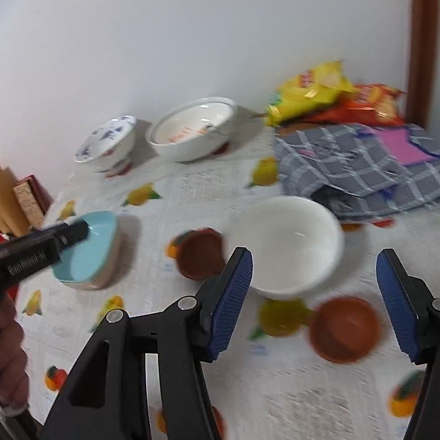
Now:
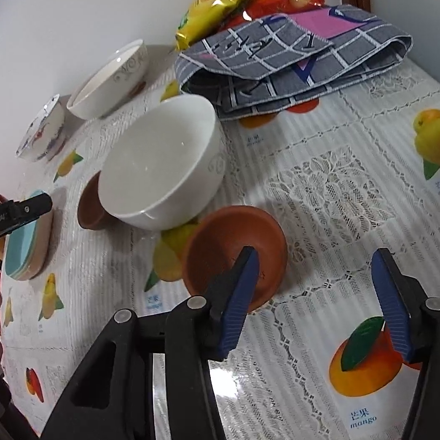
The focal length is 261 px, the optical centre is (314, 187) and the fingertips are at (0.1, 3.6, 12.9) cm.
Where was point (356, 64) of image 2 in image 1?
[427, 199]
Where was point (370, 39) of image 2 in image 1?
[438, 177]
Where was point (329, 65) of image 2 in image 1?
[405, 192]
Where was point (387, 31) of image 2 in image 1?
out of view
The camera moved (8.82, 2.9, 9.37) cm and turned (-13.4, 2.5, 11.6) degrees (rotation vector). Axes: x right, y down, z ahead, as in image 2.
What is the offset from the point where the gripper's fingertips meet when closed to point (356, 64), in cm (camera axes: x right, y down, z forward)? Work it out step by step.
Match in image 1: (427, 199)
Lens distortion: too large to triangulate
Depth by eye ≈ 23.1 cm
Right of the camera ≈ 4.0 cm
Down from the camera ≈ -12.0 cm
From the fingertips = (right, down, depth) - fingertips = (4.0, -12.0, 23.1) - (0.1, 3.6, 12.9) = (3.9, -15.6, 10.2) cm
Between the fingers? no
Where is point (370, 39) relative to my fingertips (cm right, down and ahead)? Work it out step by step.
Match in image 1: (438, 177)
Lens distortion: too large to triangulate
Depth by eye ≈ 23.4 cm
Right of the camera ≈ 5.7 cm
Down from the camera ≈ -15.4 cm
From the fingertips = (right, down, depth) - fingertips = (5.7, -15.4, 23.4) - (0.1, 3.6, 12.9) = (5.6, -19.0, 10.5) cm
Between the fingers? no
